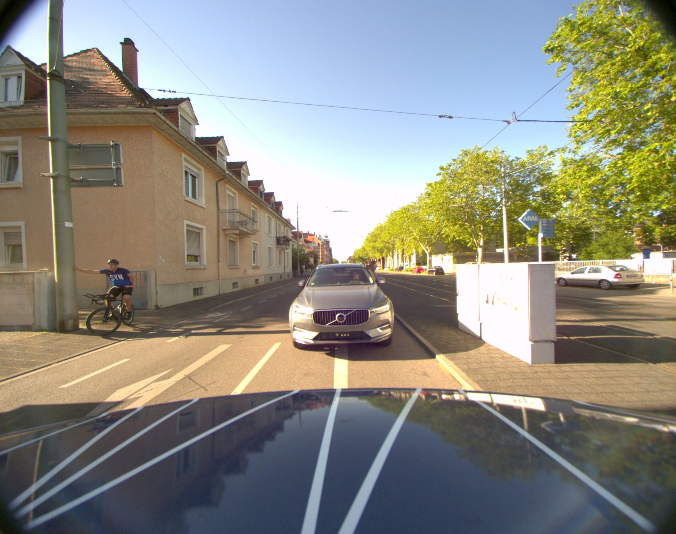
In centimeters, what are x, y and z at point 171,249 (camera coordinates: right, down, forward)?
(-720, -87, 1016)

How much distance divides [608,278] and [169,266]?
75.0ft

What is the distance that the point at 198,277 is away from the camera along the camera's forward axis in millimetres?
12041

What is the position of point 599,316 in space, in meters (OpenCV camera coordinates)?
(7.33, 1.31, 6.70)

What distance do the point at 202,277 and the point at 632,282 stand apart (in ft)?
76.6

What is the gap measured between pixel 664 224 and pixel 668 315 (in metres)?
58.7

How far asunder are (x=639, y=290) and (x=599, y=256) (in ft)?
41.2

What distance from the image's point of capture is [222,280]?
1441cm

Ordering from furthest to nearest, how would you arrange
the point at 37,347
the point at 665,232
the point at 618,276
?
the point at 665,232 > the point at 618,276 > the point at 37,347

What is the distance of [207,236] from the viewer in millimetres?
12991

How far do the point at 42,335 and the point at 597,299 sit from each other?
1853cm

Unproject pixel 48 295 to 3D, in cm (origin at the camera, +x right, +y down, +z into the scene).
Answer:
(-720, 64, 587)

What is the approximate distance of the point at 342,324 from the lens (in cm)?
387

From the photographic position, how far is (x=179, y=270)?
1066 cm

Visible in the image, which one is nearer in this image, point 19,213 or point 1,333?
point 1,333

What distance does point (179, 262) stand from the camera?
35.0 feet

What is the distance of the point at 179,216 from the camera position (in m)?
10.8

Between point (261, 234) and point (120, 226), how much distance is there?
500 inches

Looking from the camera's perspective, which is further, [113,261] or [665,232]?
[665,232]

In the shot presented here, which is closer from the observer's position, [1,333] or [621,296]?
[1,333]

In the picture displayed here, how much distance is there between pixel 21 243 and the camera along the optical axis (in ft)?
30.6

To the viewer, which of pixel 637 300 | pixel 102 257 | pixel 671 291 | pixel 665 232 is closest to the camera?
pixel 102 257

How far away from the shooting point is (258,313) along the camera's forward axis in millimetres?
9262
